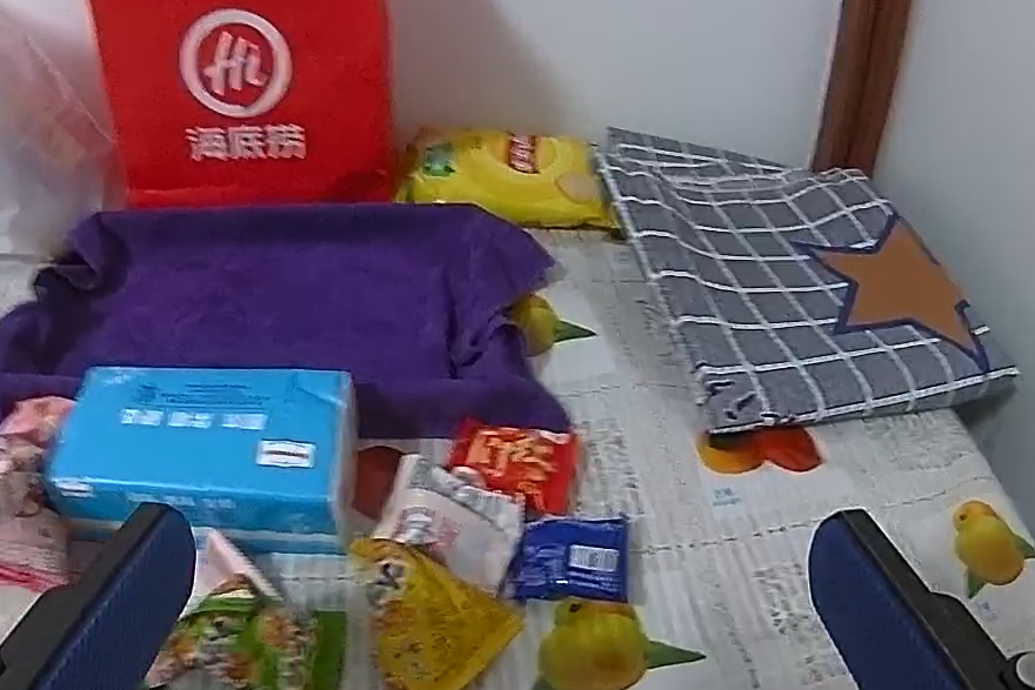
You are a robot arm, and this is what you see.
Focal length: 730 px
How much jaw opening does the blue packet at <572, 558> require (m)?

It's about 0.06 m across.

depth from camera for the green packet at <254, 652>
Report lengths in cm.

About 26 cm.

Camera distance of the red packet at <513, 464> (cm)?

It's 37 cm away.

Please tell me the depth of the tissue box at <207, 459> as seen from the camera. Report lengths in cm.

About 32 cm.

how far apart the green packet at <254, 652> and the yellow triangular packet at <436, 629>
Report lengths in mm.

My estimate is 79 mm.

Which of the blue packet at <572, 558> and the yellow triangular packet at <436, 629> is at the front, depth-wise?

That would be the yellow triangular packet.

